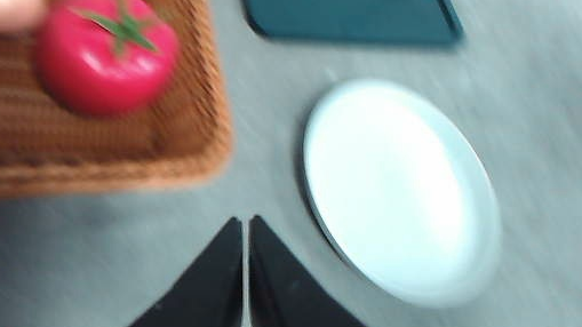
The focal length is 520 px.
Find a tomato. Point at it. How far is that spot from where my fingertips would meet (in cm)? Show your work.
Where the fingertips would meet: at (250, 231), depth ≈ 12.3 cm
Tomato: at (106, 60), depth ≈ 29.2 cm
Forward = object depth - fingertip depth = 29.2 - 12.3 = 16.9 cm
Right of the fingertips ≈ -7.9 cm
Down from the fingertips ≈ -5.6 cm
Straight-line distance = sqrt(forward^2 + right^2 + down^2) = sqrt(16.9^2 + (-7.9)^2 + (-5.6)^2) = 19.5 cm
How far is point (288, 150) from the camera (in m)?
0.41
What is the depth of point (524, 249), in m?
0.47
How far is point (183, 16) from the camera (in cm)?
36.6
